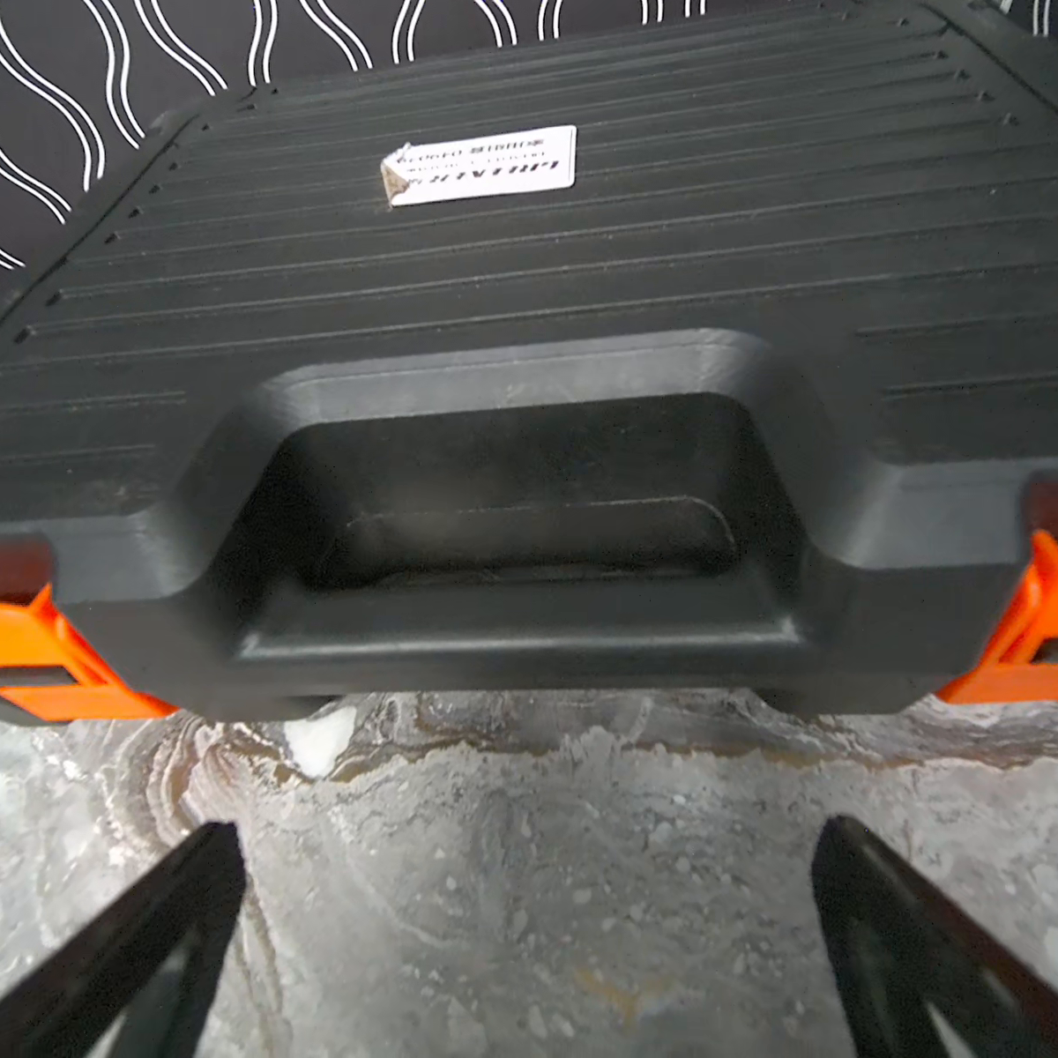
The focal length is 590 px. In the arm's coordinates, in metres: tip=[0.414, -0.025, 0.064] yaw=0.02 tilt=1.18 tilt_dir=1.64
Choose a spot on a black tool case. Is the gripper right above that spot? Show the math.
Black tool case: at (629, 274)
Going straight down, the gripper lands at: (566, 920)
Offset right in the image ~ 0.025 m
Offset up in the image ~ 0.113 m
Image right, in the arm's axes = (cos(yaw), sin(yaw)) = (cos(0.02), sin(0.02)) = (1.000, 0.020)
Image up, in the arm's axes = (-sin(yaw), cos(yaw)) = (-0.020, 1.000)
Move = offset right * image right + offset up * image up = 0.025 * (1.000, 0.020) + 0.113 * (-0.020, 1.000) = (0.023, 0.114) m
Goal = tip + move = (0.414, -0.025) + (0.023, 0.114) = (0.437, 0.089) m
Distance to move = sqrt(0.023**2 + 0.114**2) = 0.116 m
Lined up (within 0.02 m)? 0.116 >= 0.02, so no
